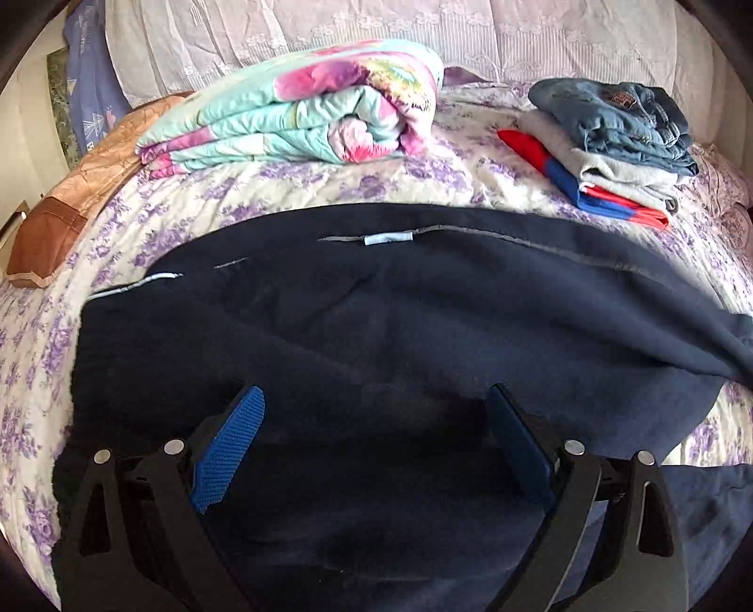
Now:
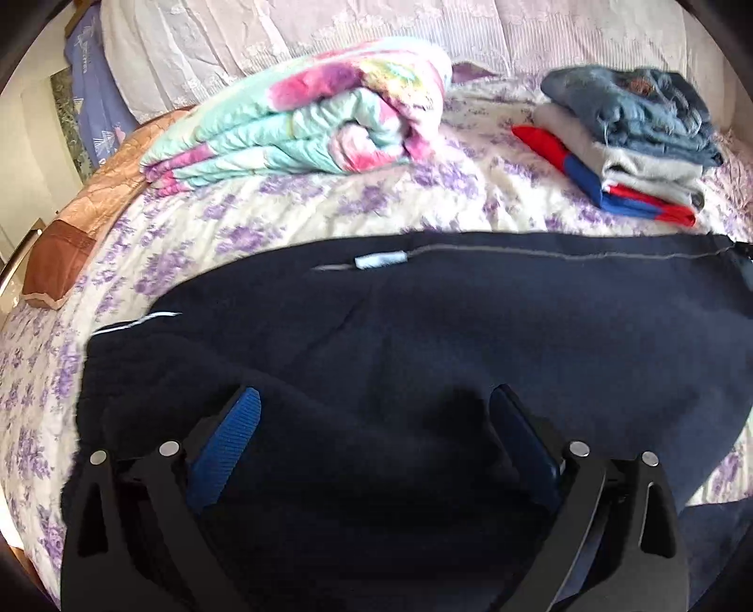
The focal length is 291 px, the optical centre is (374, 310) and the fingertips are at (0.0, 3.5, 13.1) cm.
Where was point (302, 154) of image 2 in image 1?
[303, 143]
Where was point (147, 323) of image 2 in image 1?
[147, 285]
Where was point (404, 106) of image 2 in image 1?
[403, 105]
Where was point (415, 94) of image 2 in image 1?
[414, 95]
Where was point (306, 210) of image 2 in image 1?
[308, 193]
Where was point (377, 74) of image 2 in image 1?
[381, 74]
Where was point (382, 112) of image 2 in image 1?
[382, 109]
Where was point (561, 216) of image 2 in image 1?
[541, 211]
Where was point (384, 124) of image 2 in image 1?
[383, 120]
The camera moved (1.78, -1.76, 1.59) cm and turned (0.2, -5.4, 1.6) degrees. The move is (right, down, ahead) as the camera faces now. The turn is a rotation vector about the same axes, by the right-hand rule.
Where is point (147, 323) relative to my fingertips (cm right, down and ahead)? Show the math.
In image 1: (147, 285)
Lens distortion: too large to triangulate
Depth ≈ 14.1 cm
Right of the camera ≈ -14.1 cm
Down from the camera ≈ 0.8 cm
From the fingertips = (right, down, depth) − fingertips = (-14.1, 0.8, 14.1) − (0.0, 3.5, 13.1) = (-14.1, -2.7, 1.0) cm
Would closing now pinch that exact spot? no
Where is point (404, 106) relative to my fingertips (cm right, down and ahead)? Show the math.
In image 1: (403, 105)
Lens distortion: large, but it has little effect on this depth
With the camera's turn undone = (403, 105) rotated by (-0.2, 5.4, -1.6) degrees = (425, 103)
Parallax in x = 425 − 404 = 21 px
Pixels from centre = 425 − 374 = 51 px
Depth = (focal length × move right − pixels from centre × move ahead) ÷ parallax = (291 × 1.78 − 51 × 1.59) ÷ 21 = (517.98 − 81.09) ÷ 21 = 436.89 ÷ 21 = 20.8 cm
Right of the camera ≈ 2.6 cm
Down from the camera ≈ -17.9 cm
From the fingertips = (right, down, depth) − fingertips = (2.6, -17.9, 20.8) − (0.0, 3.5, 13.1) = (2.6, -21.4, 7.7) cm
Would closing now pinch that exact spot? no
